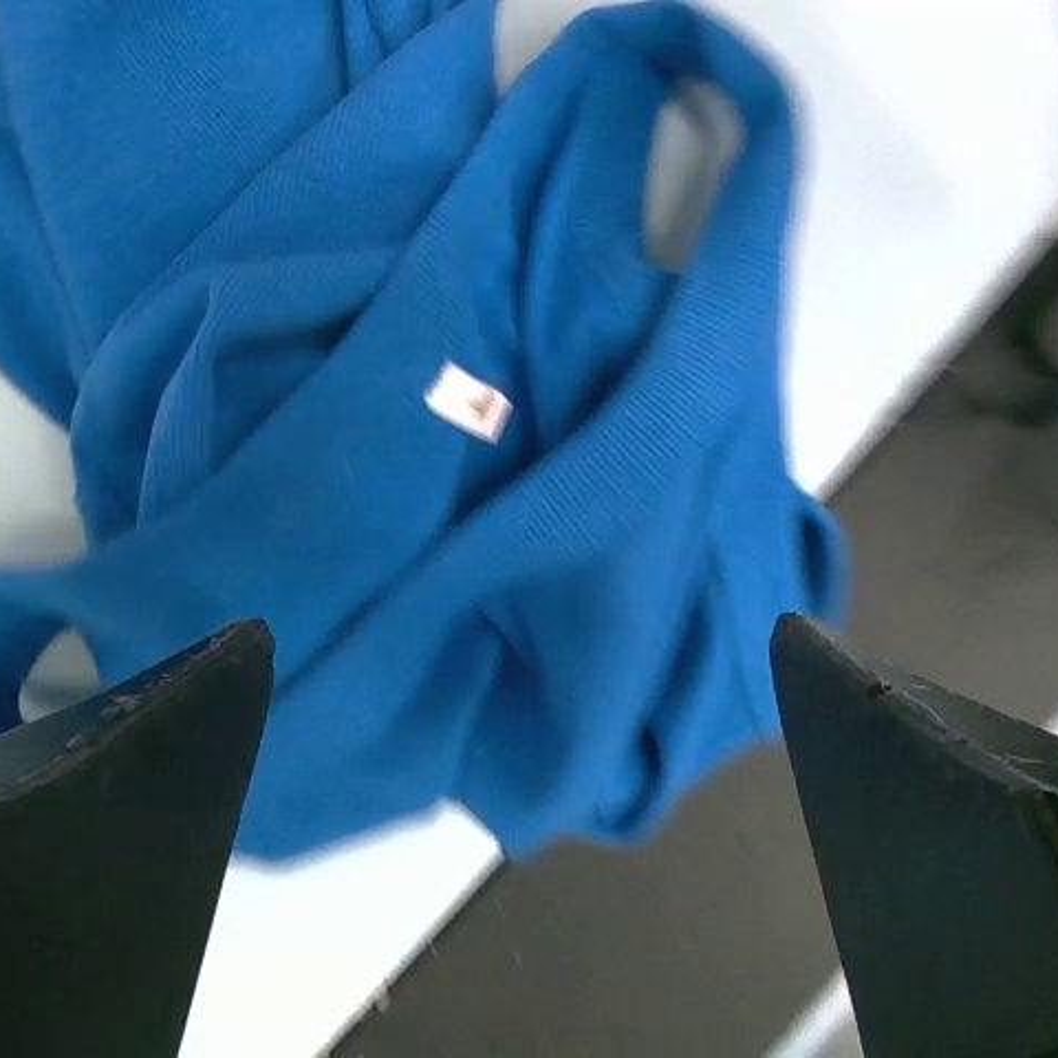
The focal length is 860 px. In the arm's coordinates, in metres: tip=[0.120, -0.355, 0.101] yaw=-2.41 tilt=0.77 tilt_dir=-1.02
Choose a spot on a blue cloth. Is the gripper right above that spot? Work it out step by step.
Blue cloth: pixel (221, 225)
Going straight down, the gripper lands at: (482, 583)
Offset right in the image ≈ -0.056 m
Offset up in the image ≈ 0.080 m
Image right, in the arm's axes = (cos(yaw), sin(yaw)) = (cos(-2.41), sin(-2.41)) = (-0.744, -0.668)
Image up, in the arm's axes = (-sin(yaw), cos(yaw)) = (0.668, -0.744)
Move = offset right × image right + offset up × image up = -0.056 × (-0.744, -0.668) + 0.080 × (0.668, -0.744) = (0.095, -0.022) m
Goal = tip + move = (0.120, -0.355) + (0.095, -0.022) = (0.215, -0.377) m
Distance to move = √(0.095² + (-0.022)²) = 0.098 m
Lined up (within 0.02 m)? 0.098 ≥ 0.02, so no
